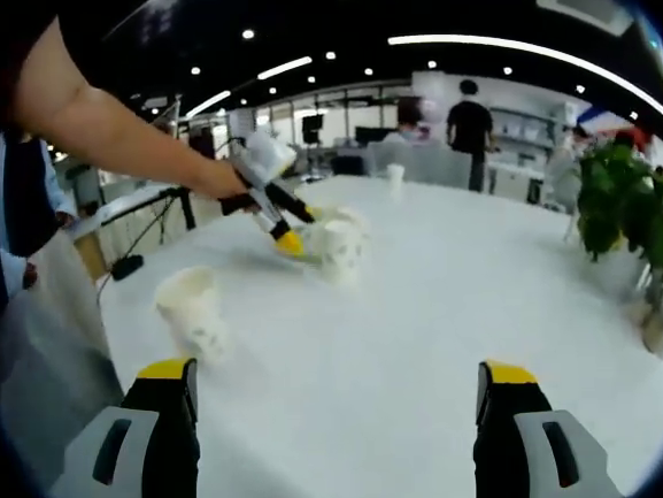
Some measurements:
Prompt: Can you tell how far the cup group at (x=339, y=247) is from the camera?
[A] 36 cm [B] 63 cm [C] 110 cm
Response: A

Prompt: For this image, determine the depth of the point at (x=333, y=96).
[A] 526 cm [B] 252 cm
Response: A

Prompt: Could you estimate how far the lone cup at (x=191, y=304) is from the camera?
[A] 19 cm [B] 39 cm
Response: A

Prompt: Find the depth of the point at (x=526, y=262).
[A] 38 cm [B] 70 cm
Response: A

